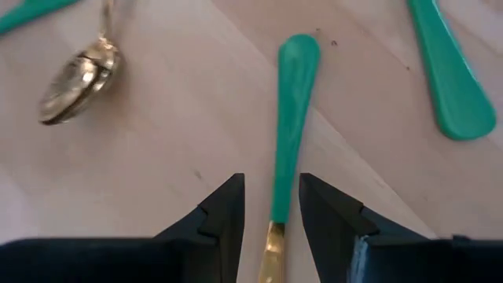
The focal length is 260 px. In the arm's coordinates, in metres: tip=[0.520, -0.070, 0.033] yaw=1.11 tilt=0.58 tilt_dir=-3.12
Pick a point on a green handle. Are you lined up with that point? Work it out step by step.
Green handle: pixel (465, 113)
Spot straight below the gripper: (285, 183)
Gap right in the image ≈ 0.084 m
Gap up in the image ≈ 0.033 m
Image right, in the arm's axes = (cos(yaw), sin(yaw)) = (cos(1.11), sin(1.11)) = (0.445, 0.896)
Image up, in the arm's axes = (-sin(yaw), cos(yaw)) = (-0.896, 0.445)
Move = gap right · image right + gap up · image up = 0.084 · (0.445, 0.896) + 0.033 · (-0.896, 0.445) = (0.008, 0.090) m
Goal = tip + move = (0.520, -0.070) + (0.008, 0.090) = (0.528, 0.020) m
Distance to move = √(0.008² + 0.090²) = 0.090 m
Lined up (within 0.02 m)? 0.090 ≥ 0.02, so no
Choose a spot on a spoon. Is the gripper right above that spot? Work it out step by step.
Spoon: pixel (86, 75)
Spot straight below the gripper: (285, 183)
Gap right in the image ≈ -0.117 m
Gap up in the image ≈ 0.063 m
Image right, in the arm's axes = (cos(yaw), sin(yaw)) = (cos(1.11), sin(1.11)) = (0.445, 0.896)
Image up, in the arm's axes = (-sin(yaw), cos(yaw)) = (-0.896, 0.445)
Move = gap right · image right + gap up · image up = -0.117 · (0.445, 0.896) + 0.063 · (-0.896, 0.445) = (-0.109, -0.077) m
Goal = tip + move = (0.520, -0.070) + (-0.109, -0.077) = (0.411, -0.147) m
Distance to move = √((-0.109)² + (-0.077)²) = 0.133 m
Lined up (within 0.02 m)? 0.133 ≥ 0.02, so no
